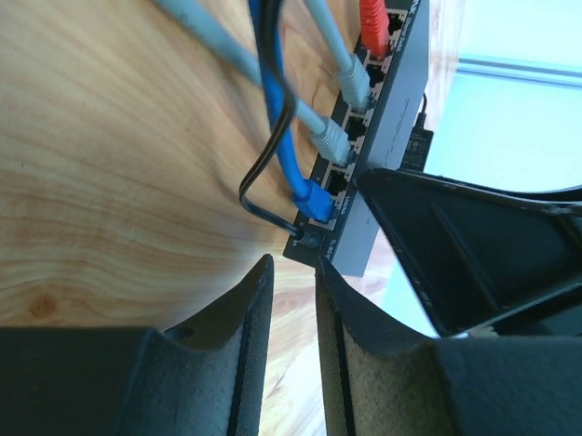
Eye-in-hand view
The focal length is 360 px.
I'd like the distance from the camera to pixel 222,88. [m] 0.105 m.
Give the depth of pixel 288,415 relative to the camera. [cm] 28.9 cm.
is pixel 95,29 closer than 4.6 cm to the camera No.
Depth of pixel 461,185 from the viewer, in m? 0.148 m.
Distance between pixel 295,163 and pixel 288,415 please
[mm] 243 mm.
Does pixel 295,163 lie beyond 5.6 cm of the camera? Yes.
